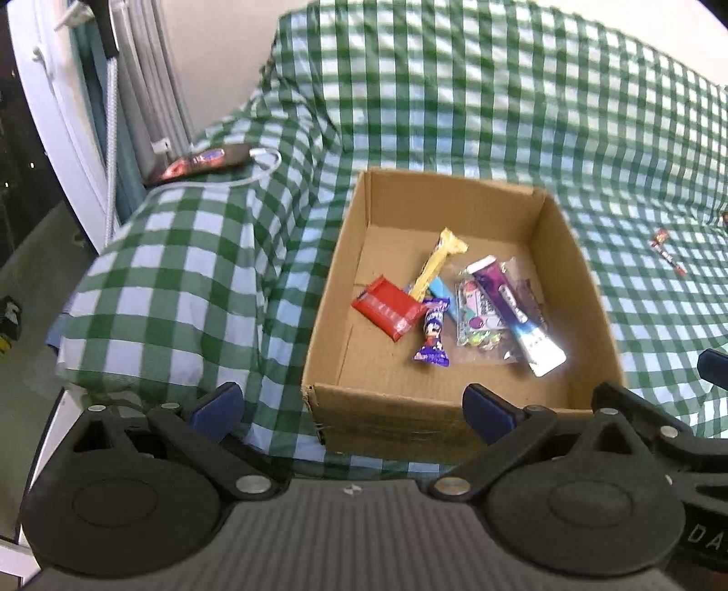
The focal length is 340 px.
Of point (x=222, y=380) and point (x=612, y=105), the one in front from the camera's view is point (x=222, y=380).
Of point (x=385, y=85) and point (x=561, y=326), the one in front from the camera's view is point (x=561, y=326).
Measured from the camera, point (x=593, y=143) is fifty-eight centimetres away.
